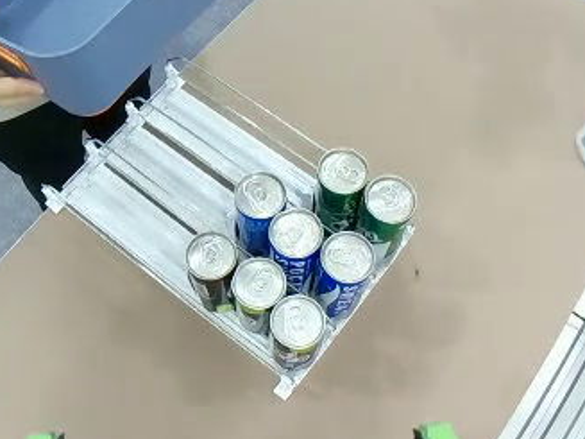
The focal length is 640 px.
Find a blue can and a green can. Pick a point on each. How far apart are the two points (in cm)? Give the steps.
Blue can: pixel (349, 257), depth: about 59.7 cm
Green can: pixel (340, 176), depth: about 62.9 cm
Offset across the image: about 7.9 cm
Depth offset = 62.9 - 59.7 = 3.2 cm
Straight-line distance = sqrt(offset across the image^2 + depth offset^2) = sqrt(7.9^2 + 3.2^2) = 8.5 cm
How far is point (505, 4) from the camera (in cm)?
88.5
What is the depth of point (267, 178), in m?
0.632
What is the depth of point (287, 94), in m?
0.832
